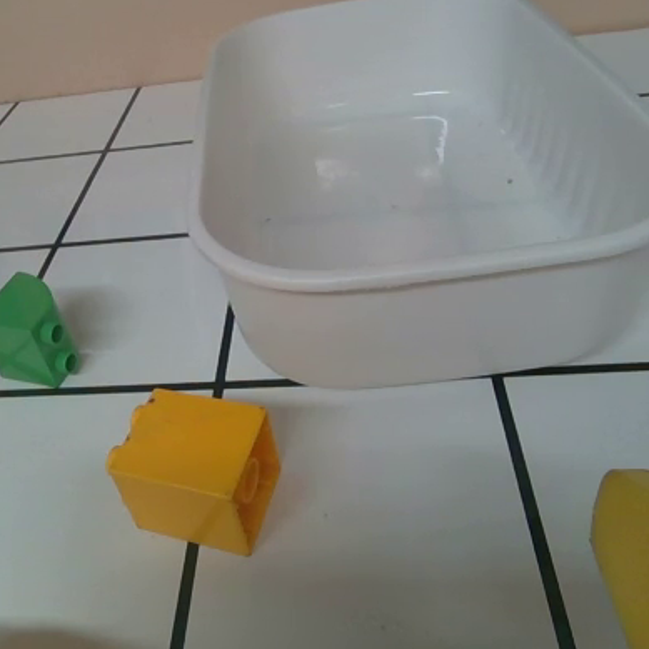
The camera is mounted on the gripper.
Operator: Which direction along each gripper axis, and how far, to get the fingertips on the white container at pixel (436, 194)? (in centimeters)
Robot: 8.8 to the right, 3.9 down, 23.8 forward
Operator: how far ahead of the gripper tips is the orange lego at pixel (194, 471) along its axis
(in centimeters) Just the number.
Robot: 7.0
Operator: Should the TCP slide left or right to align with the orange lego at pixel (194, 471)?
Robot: left
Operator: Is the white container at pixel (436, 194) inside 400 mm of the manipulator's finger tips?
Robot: yes
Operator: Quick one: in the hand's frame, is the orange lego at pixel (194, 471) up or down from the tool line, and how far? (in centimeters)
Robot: 5.9 down
